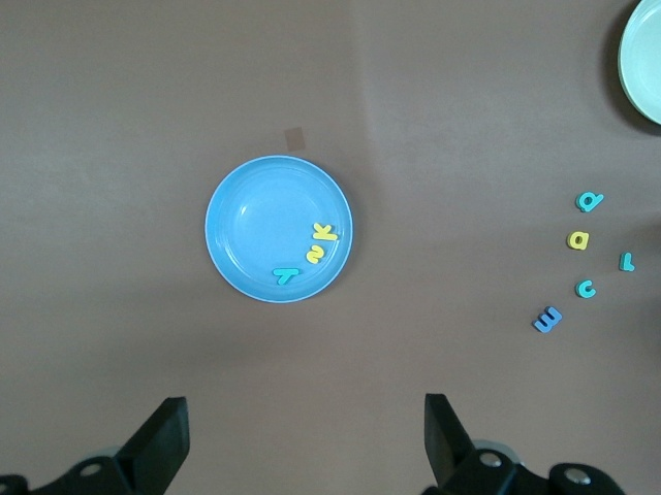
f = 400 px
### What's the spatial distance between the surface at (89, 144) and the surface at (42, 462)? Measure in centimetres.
48.2 centimetres

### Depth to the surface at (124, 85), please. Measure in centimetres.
53.4 centimetres

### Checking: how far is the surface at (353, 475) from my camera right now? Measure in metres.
0.607 metres

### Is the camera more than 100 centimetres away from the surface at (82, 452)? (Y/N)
N

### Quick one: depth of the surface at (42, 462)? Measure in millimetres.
603 millimetres

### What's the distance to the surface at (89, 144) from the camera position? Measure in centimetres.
54.4 centimetres

